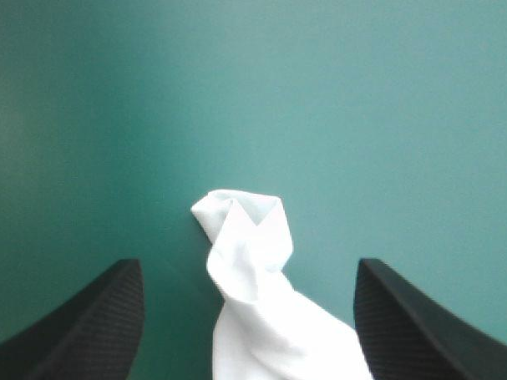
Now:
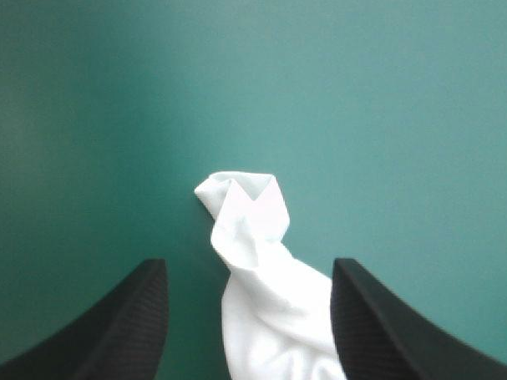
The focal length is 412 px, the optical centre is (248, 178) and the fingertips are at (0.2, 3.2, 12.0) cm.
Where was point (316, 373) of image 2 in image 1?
out of view
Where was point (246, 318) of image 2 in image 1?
[240, 355]
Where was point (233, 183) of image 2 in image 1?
[234, 203]
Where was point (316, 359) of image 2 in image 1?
out of view
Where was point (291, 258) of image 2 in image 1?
[292, 291]
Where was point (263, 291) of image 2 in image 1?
[261, 327]
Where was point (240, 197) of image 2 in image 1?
[241, 220]
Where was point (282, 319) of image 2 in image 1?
[279, 359]
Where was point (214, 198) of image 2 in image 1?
[212, 218]
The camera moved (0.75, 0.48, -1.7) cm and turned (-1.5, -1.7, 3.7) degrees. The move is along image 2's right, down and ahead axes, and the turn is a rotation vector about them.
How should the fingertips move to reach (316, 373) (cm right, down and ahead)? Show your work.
Same point in image 1: out of view, so can't triangulate
Depth by eye ~ 18.9 cm
Right of the camera = (x - centre x) * depth / focal length = (316 - 248) * 18.9 / 412 = 3.1 cm
Down from the camera = (y - centre y) * depth / focal length = (373 - 178) * 18.9 / 412 = 8.9 cm
Offset = (right, down, depth) - fingertips = (3.1, 8.9, 18.9) - (0.2, 3.2, 12.0) = (2.9, 5.7, 6.9) cm
If I closed now, would that point be between the fingertips? no
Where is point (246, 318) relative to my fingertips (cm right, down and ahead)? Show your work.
Same point in image 1: (240, 355)
Lens distortion: small
With the camera's turn undone = (240, 355) rotated by (1.5, 1.7, -3.7) degrees = (263, 342)
Parallax in y = 342 - 318 = 24 px
Pixels from centre = 342 - 178 = 164 px
Depth = (focal length * move down - pixels from centre * move ahead) / parallax = (412 * 0.48 - 164 * (-1.7)) / 24 = (197.76 - (-278.8)) / 24 = 476.56 / 24 = 19.9 cm
Right of the camera = (x - centre x) * depth / focal length = (246 - 248) * 19.9 / 412 = -0.1 cm
Down from the camera = (y - centre y) * depth / focal length = (318 - 178) * 19.9 / 412 = 6.8 cm
Offset = (right, down, depth) - fingertips = (-0.1, 6.8, 19.9) - (0.2, 3.2, 12.0) = (-0.3, 3.6, 7.9) cm
If I closed now, would that point be between the fingertips? no
